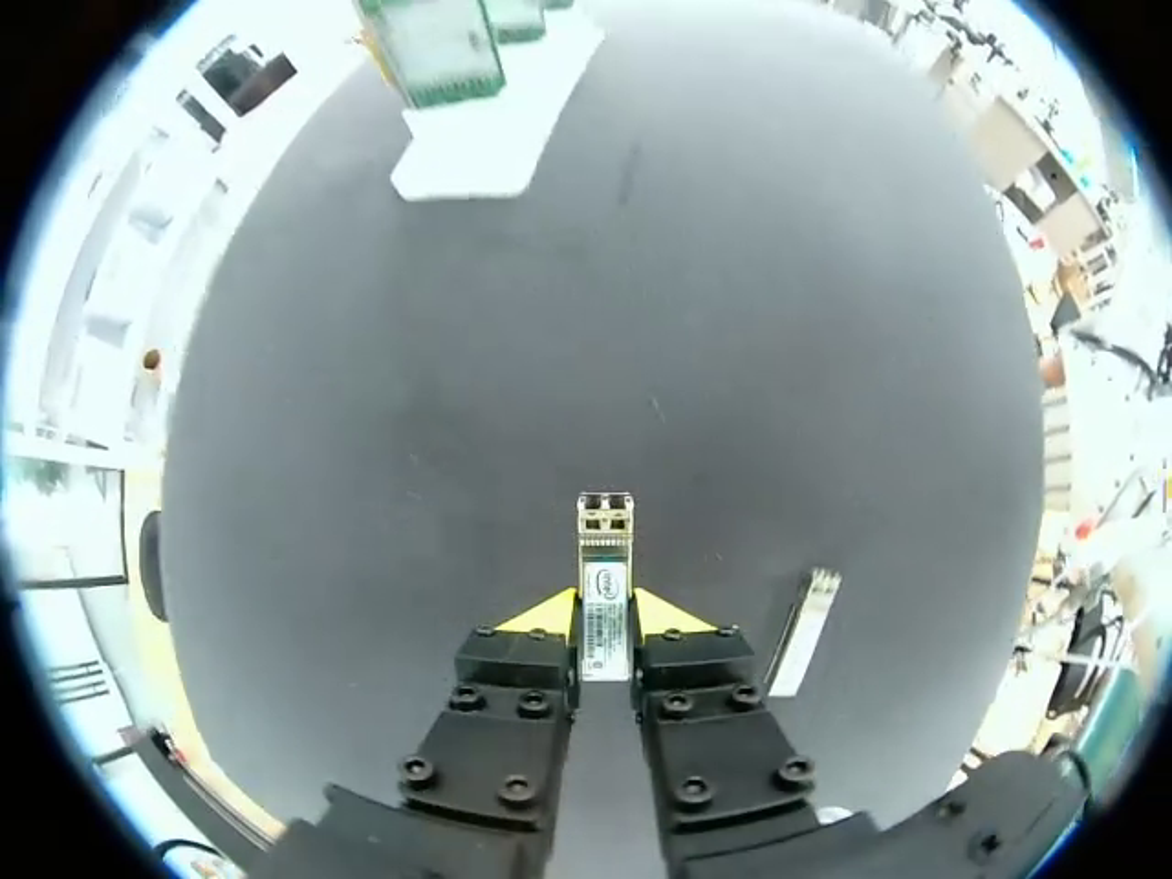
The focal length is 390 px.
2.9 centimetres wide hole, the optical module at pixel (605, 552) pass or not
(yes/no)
Yes
